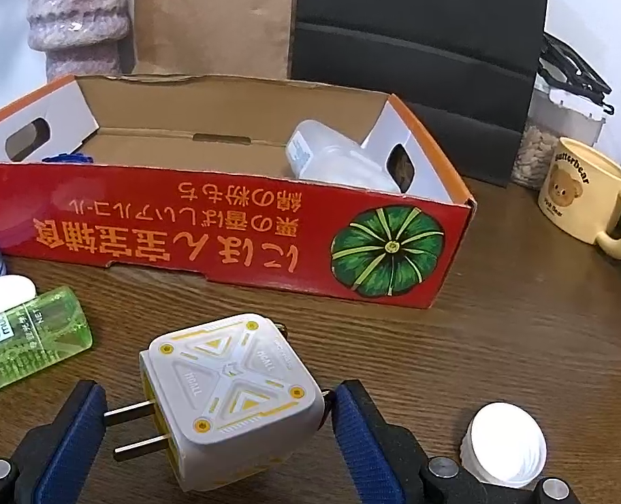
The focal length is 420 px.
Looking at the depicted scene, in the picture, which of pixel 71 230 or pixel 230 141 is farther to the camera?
pixel 230 141

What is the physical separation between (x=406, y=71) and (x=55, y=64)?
404mm

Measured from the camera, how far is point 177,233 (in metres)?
0.20

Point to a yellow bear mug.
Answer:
(587, 201)

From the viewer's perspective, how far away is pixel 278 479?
142 millimetres

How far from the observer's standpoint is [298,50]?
1.257 ft

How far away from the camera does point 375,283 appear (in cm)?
22.4

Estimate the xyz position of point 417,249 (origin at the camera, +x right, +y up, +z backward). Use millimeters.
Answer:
(55, 1, -210)

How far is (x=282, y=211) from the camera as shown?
7.77 inches

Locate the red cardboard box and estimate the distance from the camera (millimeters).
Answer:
(199, 235), 205 millimeters

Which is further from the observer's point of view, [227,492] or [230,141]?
[230,141]

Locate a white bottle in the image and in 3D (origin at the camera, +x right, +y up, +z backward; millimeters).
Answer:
(336,164), at (18, 57, -271)

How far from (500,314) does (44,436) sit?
250mm

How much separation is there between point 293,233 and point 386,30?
0.28 meters

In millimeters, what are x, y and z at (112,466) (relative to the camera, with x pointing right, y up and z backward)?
(-72, -82, -130)

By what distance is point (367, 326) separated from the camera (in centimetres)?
21.9

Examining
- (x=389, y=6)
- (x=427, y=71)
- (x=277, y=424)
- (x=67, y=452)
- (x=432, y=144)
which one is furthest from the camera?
(x=427, y=71)

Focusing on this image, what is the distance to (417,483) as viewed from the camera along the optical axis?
0.238ft

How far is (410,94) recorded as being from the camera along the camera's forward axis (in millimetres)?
394

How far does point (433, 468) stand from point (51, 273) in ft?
0.74
